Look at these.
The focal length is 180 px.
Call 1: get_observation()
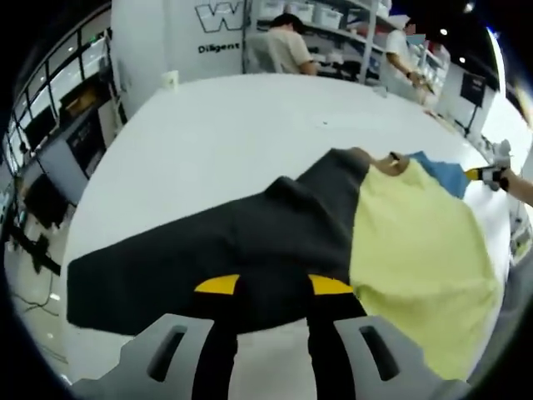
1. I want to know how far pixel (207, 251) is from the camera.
5.4 inches
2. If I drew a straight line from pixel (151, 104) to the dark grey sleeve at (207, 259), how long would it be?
20.1 inches
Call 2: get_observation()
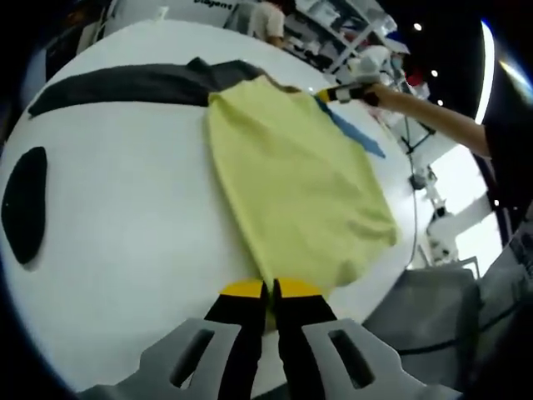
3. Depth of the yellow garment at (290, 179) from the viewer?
7.3 inches
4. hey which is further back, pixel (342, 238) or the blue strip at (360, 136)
the blue strip at (360, 136)
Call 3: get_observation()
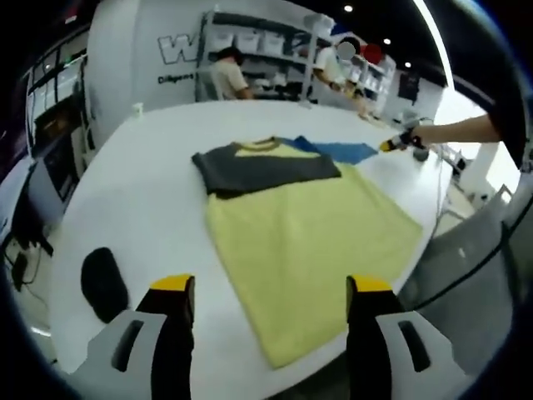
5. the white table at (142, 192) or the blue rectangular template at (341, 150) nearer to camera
the white table
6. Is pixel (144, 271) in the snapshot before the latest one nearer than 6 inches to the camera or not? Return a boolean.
true
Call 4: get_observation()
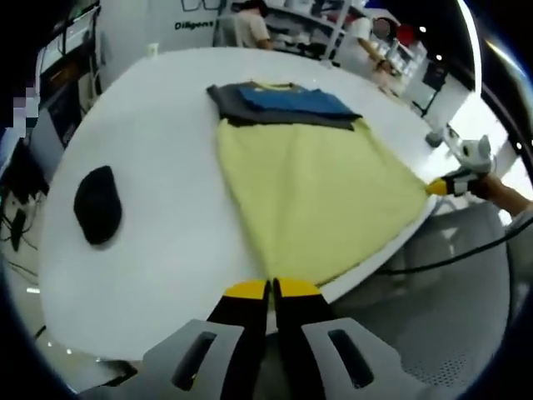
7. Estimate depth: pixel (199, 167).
9.2 inches
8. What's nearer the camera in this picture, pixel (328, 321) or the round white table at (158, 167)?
pixel (328, 321)
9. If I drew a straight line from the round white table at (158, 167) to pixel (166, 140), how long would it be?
3.0 inches
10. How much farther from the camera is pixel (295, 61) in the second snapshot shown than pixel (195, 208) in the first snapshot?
22.7 inches
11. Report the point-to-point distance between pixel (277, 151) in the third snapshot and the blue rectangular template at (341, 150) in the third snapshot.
9.1 inches
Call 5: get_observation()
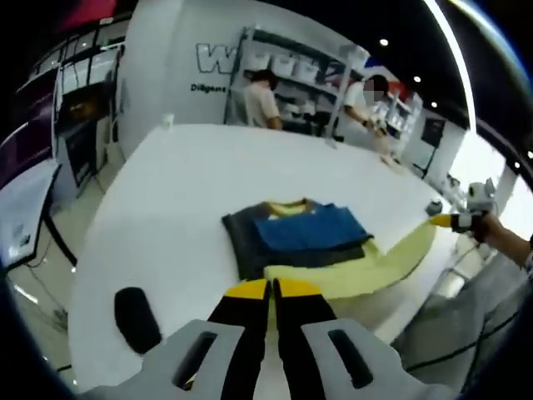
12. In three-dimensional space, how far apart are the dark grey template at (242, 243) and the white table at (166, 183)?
5.5 inches
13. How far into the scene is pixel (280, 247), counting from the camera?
8.3 inches
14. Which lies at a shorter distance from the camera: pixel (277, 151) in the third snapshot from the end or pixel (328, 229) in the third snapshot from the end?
pixel (328, 229) in the third snapshot from the end
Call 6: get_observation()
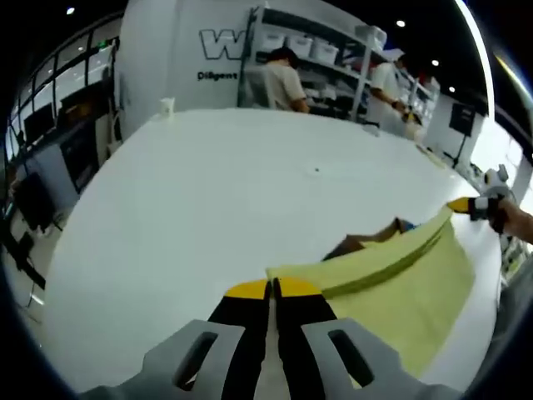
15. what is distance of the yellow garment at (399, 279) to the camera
6.2 inches
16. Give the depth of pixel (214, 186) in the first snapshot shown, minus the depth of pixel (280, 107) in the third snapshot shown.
-30.0 inches
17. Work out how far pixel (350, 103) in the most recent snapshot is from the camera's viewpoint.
86.8 inches
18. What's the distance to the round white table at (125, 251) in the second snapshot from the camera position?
3.4 inches
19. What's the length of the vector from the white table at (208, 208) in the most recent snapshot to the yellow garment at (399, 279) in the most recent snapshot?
10.4 inches
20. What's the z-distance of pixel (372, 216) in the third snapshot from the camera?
11.6 inches
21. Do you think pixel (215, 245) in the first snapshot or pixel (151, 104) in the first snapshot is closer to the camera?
pixel (215, 245) in the first snapshot
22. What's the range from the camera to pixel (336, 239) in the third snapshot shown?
9.7 inches
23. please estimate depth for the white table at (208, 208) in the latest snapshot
9.0 inches
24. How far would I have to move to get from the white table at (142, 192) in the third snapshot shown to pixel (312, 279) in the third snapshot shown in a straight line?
12.5 inches
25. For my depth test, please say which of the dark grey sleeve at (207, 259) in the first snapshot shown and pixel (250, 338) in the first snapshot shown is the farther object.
the dark grey sleeve at (207, 259) in the first snapshot shown
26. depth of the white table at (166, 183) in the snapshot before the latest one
8.8 inches
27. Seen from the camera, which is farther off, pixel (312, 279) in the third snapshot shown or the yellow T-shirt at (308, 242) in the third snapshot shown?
the yellow T-shirt at (308, 242) in the third snapshot shown
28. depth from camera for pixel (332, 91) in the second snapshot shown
13.7 inches
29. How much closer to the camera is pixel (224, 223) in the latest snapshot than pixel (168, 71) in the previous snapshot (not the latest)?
10.6 inches
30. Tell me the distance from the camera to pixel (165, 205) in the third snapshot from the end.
7.3 inches
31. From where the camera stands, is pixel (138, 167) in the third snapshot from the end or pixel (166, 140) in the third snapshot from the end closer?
pixel (138, 167) in the third snapshot from the end
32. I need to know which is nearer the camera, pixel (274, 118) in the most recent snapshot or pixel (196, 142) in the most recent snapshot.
pixel (196, 142) in the most recent snapshot
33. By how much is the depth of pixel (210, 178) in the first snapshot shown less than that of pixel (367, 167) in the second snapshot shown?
5.7 inches
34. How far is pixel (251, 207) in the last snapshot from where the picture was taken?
9.5 inches
